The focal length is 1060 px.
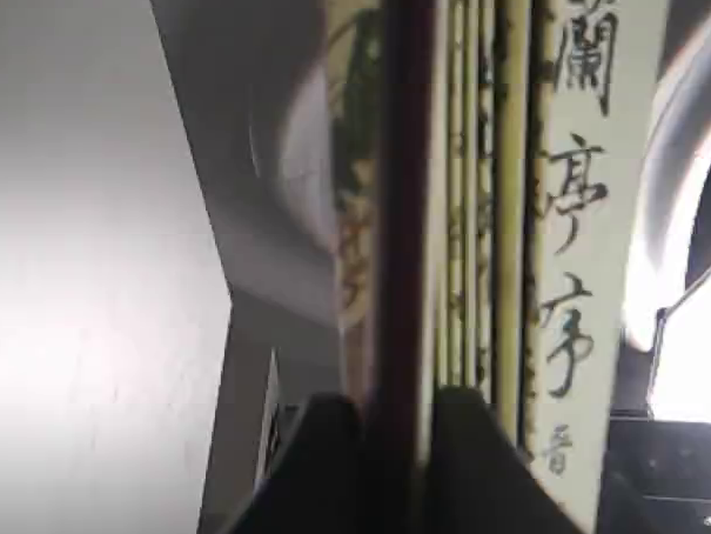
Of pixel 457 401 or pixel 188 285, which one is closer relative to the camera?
pixel 457 401

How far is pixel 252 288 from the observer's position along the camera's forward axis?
8.178ft

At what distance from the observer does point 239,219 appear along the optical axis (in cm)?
221.5

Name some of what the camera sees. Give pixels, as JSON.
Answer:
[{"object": "dark strip", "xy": [401, 153]}]

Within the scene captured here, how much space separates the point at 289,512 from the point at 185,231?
544 millimetres

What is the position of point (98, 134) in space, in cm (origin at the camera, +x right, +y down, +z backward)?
(-10.7, -5.5, -44.2)

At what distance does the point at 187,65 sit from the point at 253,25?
0.168 m

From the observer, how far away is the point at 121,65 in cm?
46.7

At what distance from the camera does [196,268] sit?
664 mm

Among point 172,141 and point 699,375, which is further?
point 699,375

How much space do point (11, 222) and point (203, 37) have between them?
4.666ft

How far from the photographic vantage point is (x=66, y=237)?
0.409 meters

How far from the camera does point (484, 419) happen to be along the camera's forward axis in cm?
11.1

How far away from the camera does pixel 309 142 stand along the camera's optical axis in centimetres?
195.0

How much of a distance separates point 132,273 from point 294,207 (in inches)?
65.05

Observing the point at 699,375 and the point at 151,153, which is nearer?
the point at 151,153

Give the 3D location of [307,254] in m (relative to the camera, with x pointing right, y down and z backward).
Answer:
(-0.106, -0.027, -2.323)

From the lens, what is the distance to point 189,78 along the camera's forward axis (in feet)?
5.964
